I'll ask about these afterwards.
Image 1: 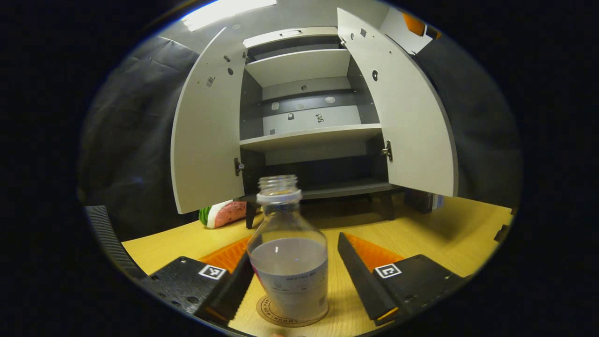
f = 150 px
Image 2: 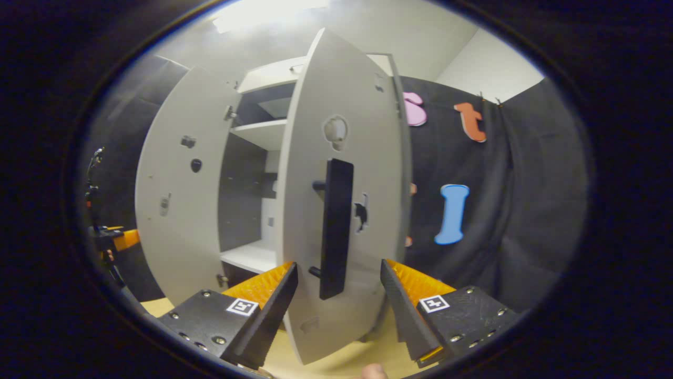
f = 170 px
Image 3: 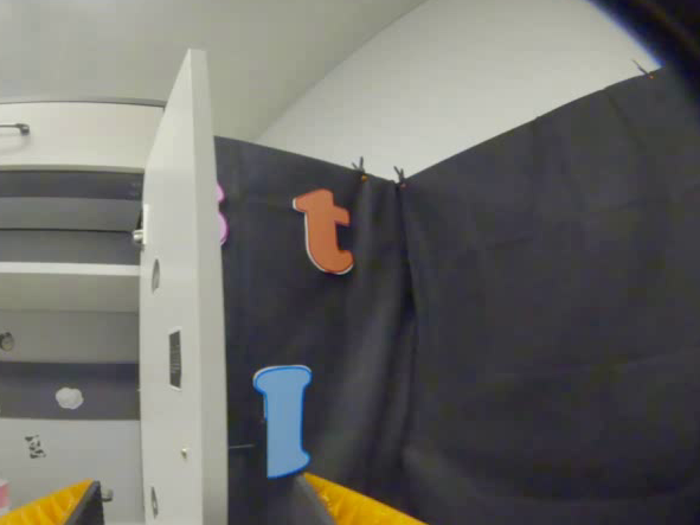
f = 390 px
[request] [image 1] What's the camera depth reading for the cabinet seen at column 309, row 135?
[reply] Close to 43.0 centimeters.
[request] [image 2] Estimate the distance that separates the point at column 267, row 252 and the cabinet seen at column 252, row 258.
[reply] The distance is about 7.6 centimeters.
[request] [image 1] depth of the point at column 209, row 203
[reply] Maybe 29.3 centimeters.
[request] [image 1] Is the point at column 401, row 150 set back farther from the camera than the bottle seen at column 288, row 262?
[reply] Yes.
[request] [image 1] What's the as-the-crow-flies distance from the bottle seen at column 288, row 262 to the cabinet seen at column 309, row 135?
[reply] Close to 39.4 centimeters.
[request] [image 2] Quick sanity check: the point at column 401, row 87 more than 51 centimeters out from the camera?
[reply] No.
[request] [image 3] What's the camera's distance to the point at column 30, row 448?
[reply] Close to 37.7 centimeters.
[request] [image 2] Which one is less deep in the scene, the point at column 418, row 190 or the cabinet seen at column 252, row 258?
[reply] The cabinet seen at column 252, row 258, by the look of it.
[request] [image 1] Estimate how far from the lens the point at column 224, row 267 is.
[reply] About 7.6 centimeters.
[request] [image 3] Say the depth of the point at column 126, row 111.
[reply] The camera is 46.0 centimeters from the point at column 126, row 111.
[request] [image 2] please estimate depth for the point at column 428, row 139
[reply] About 62.7 centimeters.
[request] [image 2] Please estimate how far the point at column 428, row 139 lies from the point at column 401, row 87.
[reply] Estimated: 38.0 centimeters.
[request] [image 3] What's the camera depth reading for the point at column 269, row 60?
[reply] About 154.6 centimeters.
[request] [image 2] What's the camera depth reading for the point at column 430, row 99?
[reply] The point at column 430, row 99 sits about 61.1 centimeters away.
